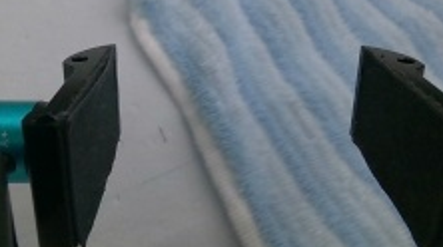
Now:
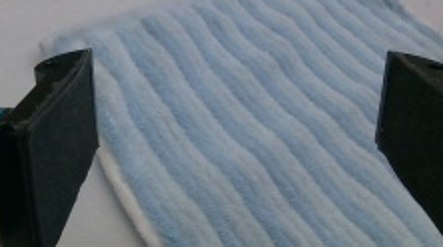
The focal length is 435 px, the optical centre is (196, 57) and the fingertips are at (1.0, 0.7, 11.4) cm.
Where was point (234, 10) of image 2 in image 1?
out of view
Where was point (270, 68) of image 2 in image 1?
[436, 37]
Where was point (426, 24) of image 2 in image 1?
out of view
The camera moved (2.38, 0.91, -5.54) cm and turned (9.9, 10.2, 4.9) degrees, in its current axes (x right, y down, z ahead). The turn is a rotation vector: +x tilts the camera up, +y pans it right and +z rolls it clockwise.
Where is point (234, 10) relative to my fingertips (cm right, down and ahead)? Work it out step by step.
Same point in image 1: out of view, so can't triangulate
Depth by eye ~ 28.6 cm
Right of the camera = (x - centre x) * depth / focal length = (234 - 196) * 28.6 / 435 = 2.5 cm
Down from the camera = (y - centre y) * depth / focal length = (10 - 57) * 28.6 / 435 = -3.1 cm
Offset = (right, down, depth) - fingertips = (2.5, -3.1, 28.6) - (1.0, 0.7, 11.4) = (1.5, -3.8, 17.2) cm
Between the fingers? no
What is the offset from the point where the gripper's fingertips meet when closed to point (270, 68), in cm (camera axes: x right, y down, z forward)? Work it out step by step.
Same point in image 1: (436, 37)
Lens distortion: small
Without the rotation = (436, 37) rotated by (-9.9, -10.2, -4.9) degrees = (344, 95)
Shift in x = 344 - 270 = 74 px
Pixels from centre = 344 - 196 = 148 px
Depth = (focal length * move right - pixels from centre * move ahead) / shift = (435 * 2.38 - 148 * (-5.54)) / 74 = (1035.3 - (-819.92)) / 74 = 1855.22 / 74 = 25.1 cm
Right of the camera = (x - centre x) * depth / focal length = (270 - 196) * 25.1 / 435 = 4.3 cm
Down from the camera = (y - centre y) * depth / focal length = (68 - 57) * 25.1 / 435 = 0.6 cm
Offset = (right, down, depth) - fingertips = (4.3, 0.6, 25.1) - (1.0, 0.7, 11.4) = (3.3, -0.1, 13.7) cm
Between the fingers? no
